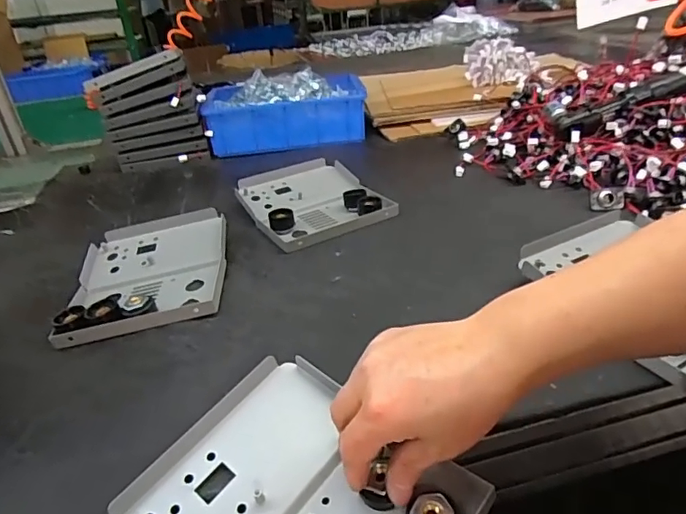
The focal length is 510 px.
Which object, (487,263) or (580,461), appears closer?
(580,461)

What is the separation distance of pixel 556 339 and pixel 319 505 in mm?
170

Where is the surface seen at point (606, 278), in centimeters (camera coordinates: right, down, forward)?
(13.4, 1.1, 25.8)

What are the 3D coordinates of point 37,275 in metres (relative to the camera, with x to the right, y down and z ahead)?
(-0.381, 0.023, 0.632)

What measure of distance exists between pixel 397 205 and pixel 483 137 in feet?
0.97

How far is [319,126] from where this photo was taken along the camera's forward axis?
0.92 metres

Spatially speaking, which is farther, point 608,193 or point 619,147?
point 619,147

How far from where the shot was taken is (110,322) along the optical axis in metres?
0.47

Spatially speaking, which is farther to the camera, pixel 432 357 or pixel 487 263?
pixel 487 263

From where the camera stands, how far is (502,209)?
0.63 meters

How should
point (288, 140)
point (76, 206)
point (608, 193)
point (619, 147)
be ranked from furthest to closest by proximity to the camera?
point (288, 140)
point (76, 206)
point (619, 147)
point (608, 193)

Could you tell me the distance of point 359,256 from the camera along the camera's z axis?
1.807 ft

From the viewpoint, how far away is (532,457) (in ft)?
1.21

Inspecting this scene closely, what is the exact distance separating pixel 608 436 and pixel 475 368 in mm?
199

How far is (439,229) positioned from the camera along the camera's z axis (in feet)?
1.97

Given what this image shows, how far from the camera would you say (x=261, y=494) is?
304 mm

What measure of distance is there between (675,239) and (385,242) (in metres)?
0.34

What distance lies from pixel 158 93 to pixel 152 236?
39.8 cm

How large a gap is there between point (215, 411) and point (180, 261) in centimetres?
25.7

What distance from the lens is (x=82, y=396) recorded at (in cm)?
40.8

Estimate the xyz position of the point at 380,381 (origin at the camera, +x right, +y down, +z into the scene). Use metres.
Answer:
(0.019, 0.063, 0.257)

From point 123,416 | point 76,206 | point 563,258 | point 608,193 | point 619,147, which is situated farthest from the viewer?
point 76,206

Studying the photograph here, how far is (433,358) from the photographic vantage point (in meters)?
0.26
